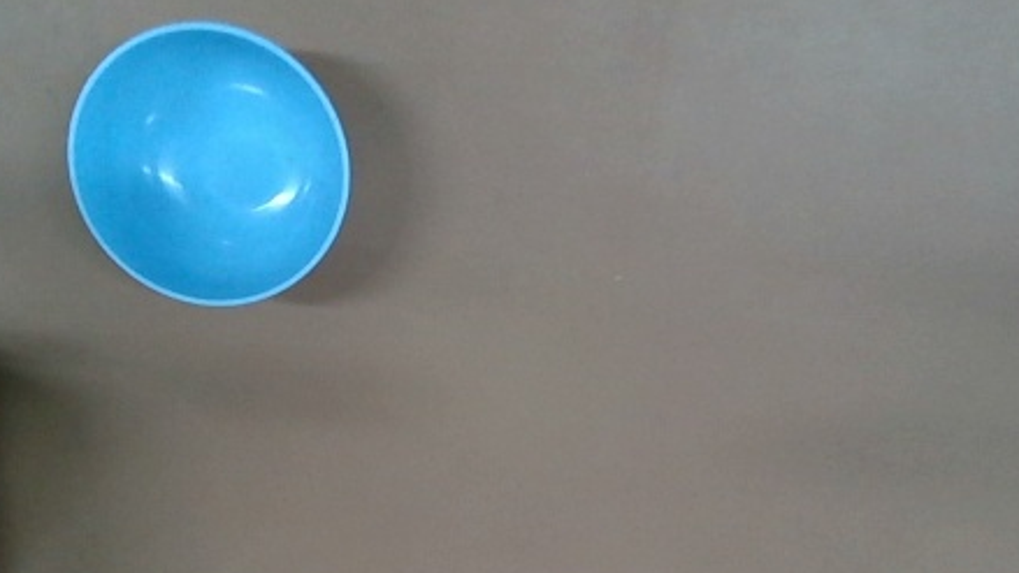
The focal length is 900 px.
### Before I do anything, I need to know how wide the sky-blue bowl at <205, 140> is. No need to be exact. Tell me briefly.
From the image, the width of the sky-blue bowl at <205, 140> is estimated at 5 in.

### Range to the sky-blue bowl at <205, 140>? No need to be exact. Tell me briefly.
The camera sees the sky-blue bowl at <205, 140> at a depth of 19 in.

